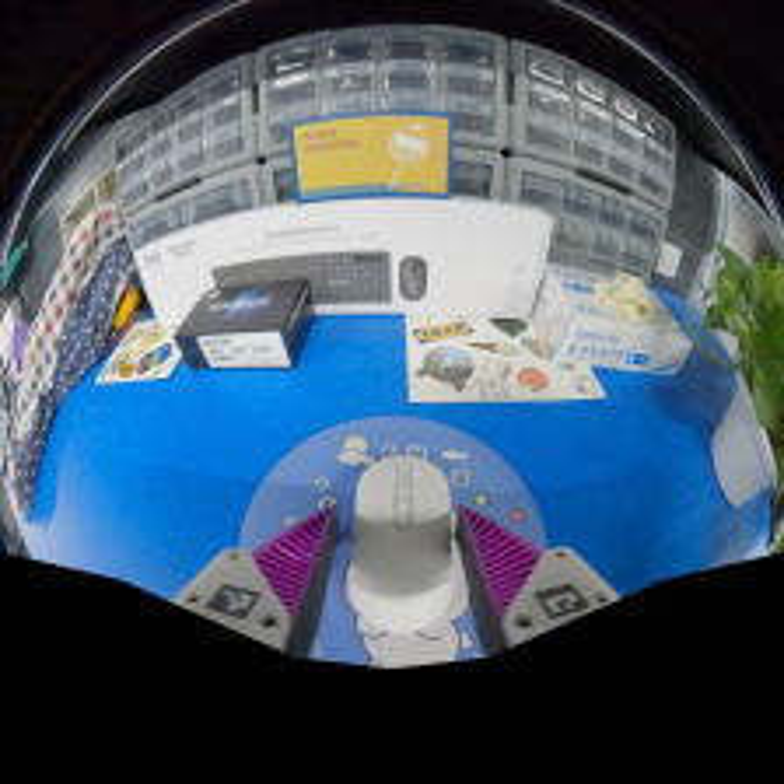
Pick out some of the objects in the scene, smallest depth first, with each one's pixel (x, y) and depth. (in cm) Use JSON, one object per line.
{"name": "yellow card", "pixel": [400, 152], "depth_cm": 21.3}
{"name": "blue round mouse pad", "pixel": [323, 470], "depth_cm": 22.1}
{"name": "black box", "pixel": [267, 323], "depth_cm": 26.9}
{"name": "white keyboard box", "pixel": [488, 260], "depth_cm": 29.5}
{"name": "sticker sheet", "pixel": [453, 358], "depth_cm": 30.3}
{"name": "sticker sheet", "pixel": [148, 351], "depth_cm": 33.5}

